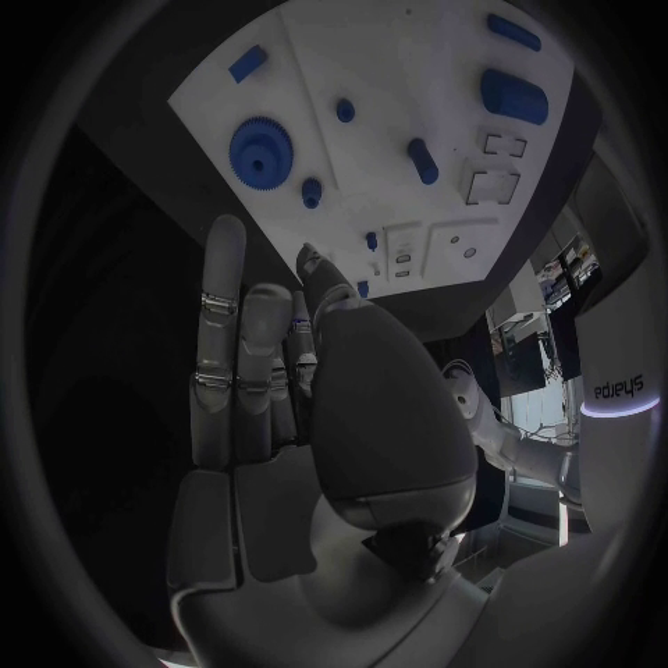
Question: Who is nearer to the camera, the white panel located at x=361, y=194 or the spot at pixel x=280, y=145?
Answer: The spot at pixel x=280, y=145

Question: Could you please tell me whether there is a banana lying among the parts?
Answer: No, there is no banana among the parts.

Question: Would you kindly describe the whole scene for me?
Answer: A dark robotic hand with jointed fingers reaches toward a pale work surface holding several blue parts, including a gear and some cylinders. A robot arm is visible on the right, and the rest of the room is mostly dark with some brighter background areas.

Question: What's the depth of the spot at pixel x=326, y=167 in this frame? In m, please.
Answer: Approximately 0.163 m

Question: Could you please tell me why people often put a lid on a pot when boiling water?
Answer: A lid keeps heat in, so the water boils sooner.

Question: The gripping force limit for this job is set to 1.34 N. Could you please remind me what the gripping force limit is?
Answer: The gripping force limit is 1.34 N.

Question: Please determine whether the spot at pixel x=458, y=266 is closer to the camera than the spot at pixel x=418, y=191. Return a boolean.
Answer: False

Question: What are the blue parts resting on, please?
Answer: A white work surface.

